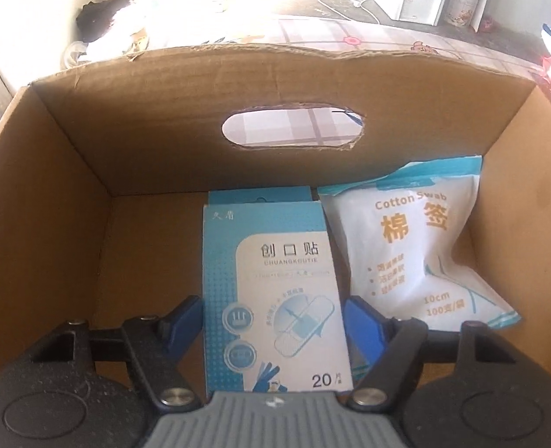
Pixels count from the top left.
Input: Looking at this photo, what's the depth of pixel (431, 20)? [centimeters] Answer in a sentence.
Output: From the lens, pixel (431, 20) is about 126.1 centimeters away.
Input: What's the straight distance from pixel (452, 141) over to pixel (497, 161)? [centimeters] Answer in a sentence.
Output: The distance of pixel (452, 141) from pixel (497, 161) is about 3.3 centimeters.
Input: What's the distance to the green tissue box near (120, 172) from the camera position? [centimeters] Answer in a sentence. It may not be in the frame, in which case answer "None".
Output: None
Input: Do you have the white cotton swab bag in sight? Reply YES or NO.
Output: YES
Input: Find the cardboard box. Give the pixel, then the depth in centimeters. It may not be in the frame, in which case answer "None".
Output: (52, 198), 15.6 centimeters
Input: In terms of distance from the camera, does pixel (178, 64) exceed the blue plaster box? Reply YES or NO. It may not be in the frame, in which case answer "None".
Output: NO
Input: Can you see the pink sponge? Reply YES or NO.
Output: NO
